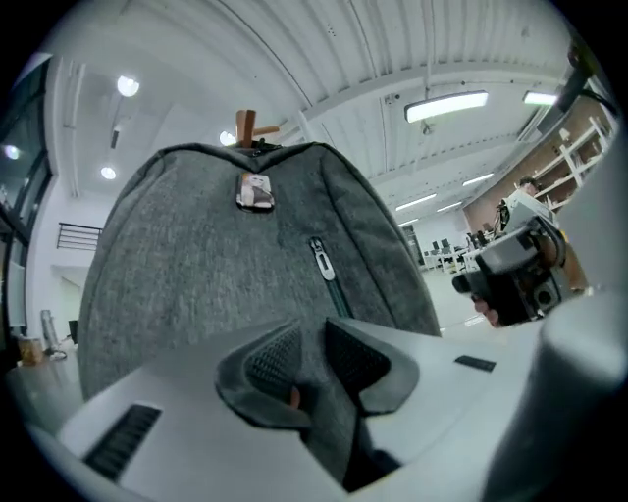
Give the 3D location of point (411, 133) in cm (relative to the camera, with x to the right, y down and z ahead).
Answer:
(138.0, -164.2, 155.2)

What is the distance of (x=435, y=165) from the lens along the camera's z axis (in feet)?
6.90

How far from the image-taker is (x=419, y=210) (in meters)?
3.76

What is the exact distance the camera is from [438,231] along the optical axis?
3.83 meters

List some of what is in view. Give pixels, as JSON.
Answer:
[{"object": "rack peg", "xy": [245, 126]}, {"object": "grey fabric", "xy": [320, 392]}]

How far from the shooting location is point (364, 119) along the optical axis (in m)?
1.32

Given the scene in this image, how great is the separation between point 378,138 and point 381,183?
101.6 centimetres

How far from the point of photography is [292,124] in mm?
1168

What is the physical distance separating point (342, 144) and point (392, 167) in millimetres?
1215

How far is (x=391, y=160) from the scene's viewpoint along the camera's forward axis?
2.11 metres

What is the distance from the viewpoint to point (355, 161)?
202.2cm

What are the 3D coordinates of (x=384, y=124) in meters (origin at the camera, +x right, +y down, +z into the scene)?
(0.861, -1.546, 1.396)

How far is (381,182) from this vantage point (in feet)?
8.24
